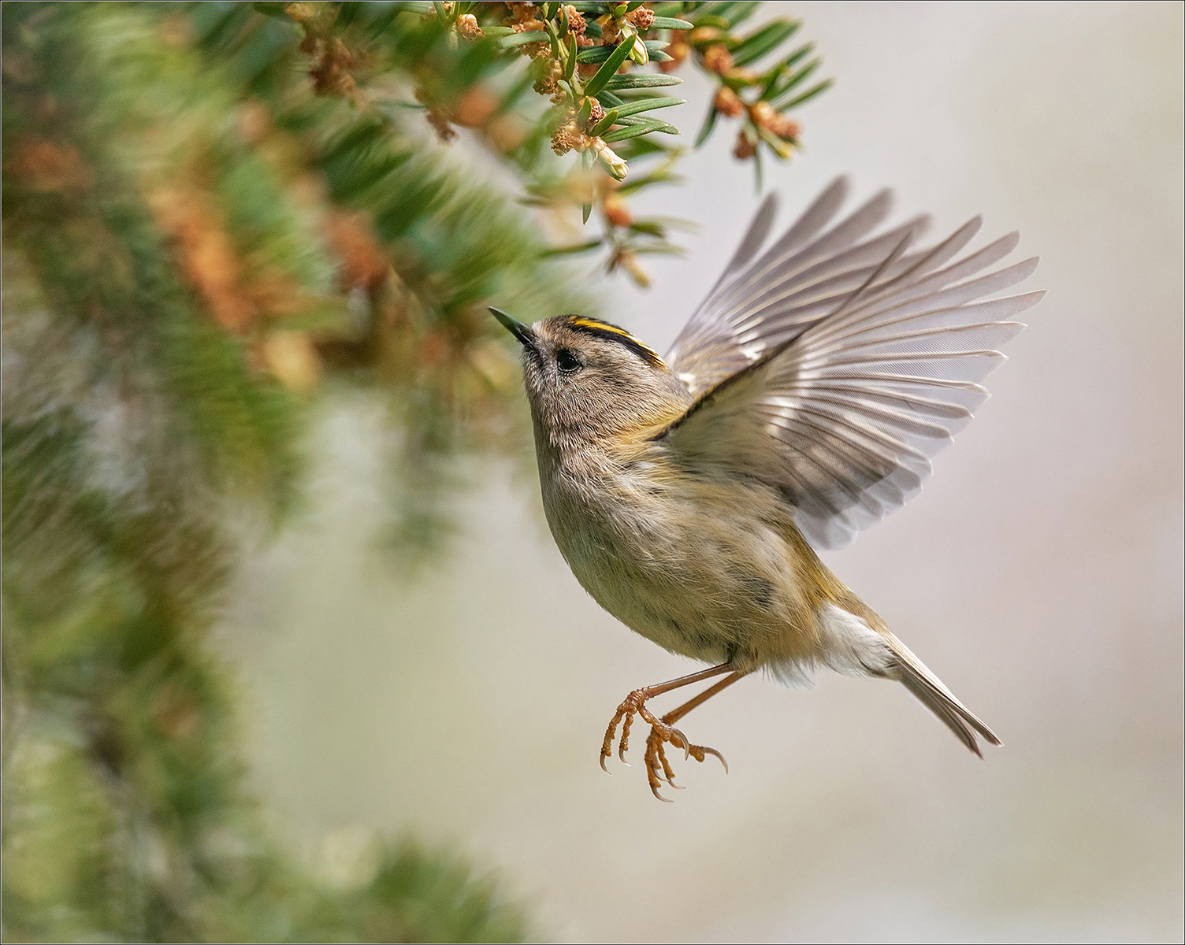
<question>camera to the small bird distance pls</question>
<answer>21.0 cm.</answer>
